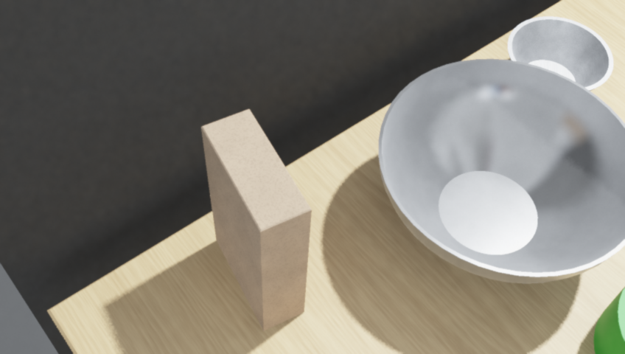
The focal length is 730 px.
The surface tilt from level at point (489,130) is 45 degrees.
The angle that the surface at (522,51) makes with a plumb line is 28 degrees.
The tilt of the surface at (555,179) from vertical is 48 degrees.
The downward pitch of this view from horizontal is 55 degrees.
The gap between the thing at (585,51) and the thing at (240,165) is 26.6 centimetres.
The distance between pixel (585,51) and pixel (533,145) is 13.0 centimetres.
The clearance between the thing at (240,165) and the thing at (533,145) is 7.7 centimetres.
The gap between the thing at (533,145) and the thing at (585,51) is 2.8 centimetres.
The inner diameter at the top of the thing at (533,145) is 19.4 centimetres.
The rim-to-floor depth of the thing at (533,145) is 7.6 centimetres.
